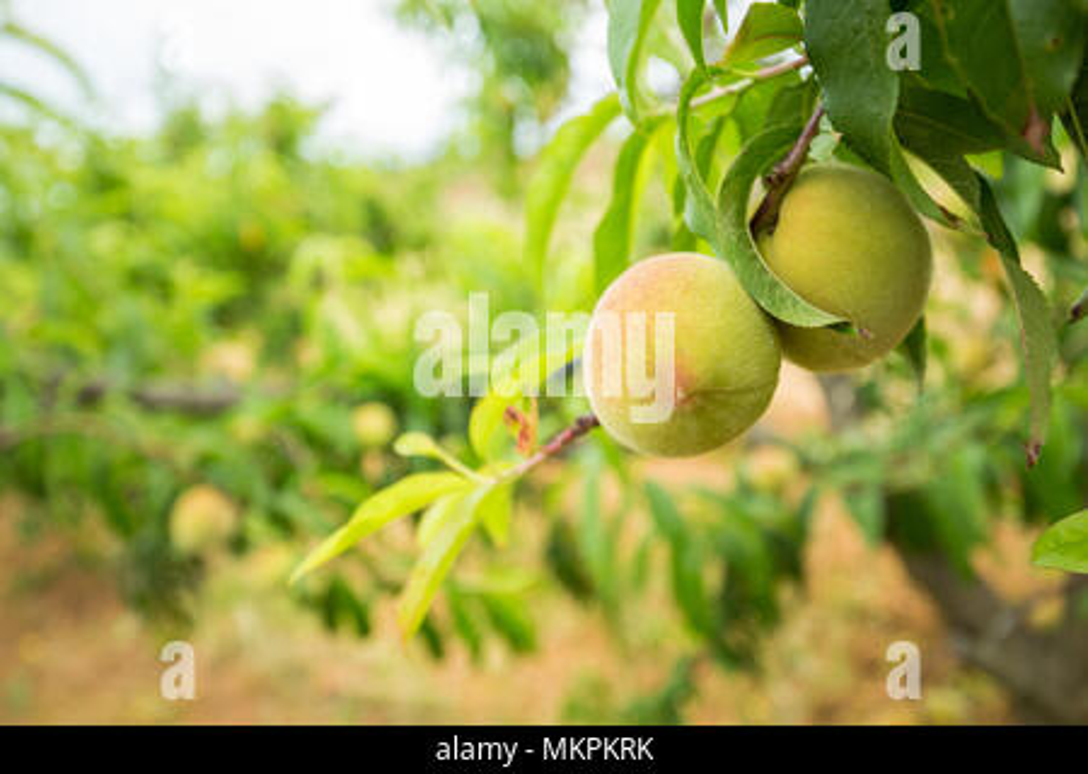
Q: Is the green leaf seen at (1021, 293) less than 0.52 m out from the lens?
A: yes
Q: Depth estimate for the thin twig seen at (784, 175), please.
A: The distance from the camera to the thin twig seen at (784, 175) is 0.379 m.
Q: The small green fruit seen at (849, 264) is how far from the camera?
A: The depth of the small green fruit seen at (849, 264) is 0.376 m.
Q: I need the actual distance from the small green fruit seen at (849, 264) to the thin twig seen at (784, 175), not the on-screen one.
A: Straight-line distance, the small green fruit seen at (849, 264) to the thin twig seen at (784, 175): 0.031 m.
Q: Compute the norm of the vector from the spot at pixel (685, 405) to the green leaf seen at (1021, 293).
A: The actual distance between the spot at pixel (685, 405) and the green leaf seen at (1021, 293) is close to 0.096 m.
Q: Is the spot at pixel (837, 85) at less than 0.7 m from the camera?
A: yes
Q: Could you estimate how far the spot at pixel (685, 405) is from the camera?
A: In this image, the depth of the spot at pixel (685, 405) is roughly 0.384 m.
